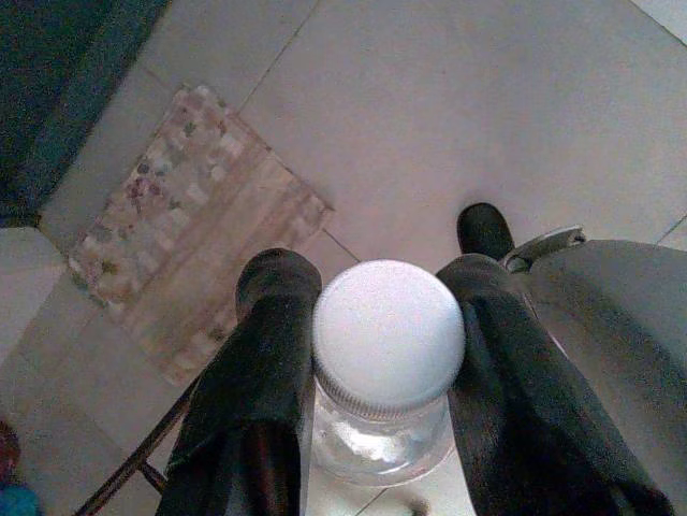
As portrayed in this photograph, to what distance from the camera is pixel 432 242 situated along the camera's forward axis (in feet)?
2.075

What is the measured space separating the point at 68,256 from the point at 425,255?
24.56 inches

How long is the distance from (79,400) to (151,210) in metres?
0.401

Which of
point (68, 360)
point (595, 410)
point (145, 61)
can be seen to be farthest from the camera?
point (68, 360)

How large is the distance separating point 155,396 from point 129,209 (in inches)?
13.03

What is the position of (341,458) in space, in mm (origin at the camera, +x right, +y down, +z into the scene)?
(-1, 49, 107)

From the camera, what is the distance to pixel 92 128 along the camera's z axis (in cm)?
71.8

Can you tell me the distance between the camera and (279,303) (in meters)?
0.077

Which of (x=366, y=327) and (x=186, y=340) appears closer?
(x=366, y=327)

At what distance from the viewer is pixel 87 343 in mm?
786

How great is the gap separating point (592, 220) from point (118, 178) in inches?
28.86

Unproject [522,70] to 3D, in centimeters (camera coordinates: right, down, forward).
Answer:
(23.5, -25.2, 58.1)

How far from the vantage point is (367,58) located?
0.619 m

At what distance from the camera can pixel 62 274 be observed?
2.541 feet

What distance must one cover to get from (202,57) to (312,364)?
2.322ft

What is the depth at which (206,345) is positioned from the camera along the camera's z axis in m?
0.728

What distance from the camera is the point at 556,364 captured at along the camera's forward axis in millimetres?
62

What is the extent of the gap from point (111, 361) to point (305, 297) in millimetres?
833

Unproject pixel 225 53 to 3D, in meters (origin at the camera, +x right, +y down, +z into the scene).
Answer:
(-0.185, -0.311, 0.657)

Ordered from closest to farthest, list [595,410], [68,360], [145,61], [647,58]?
[595,410] < [647,58] < [145,61] < [68,360]

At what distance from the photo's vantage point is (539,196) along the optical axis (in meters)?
0.596

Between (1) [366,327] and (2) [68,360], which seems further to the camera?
(2) [68,360]

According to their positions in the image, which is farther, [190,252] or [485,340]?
[190,252]
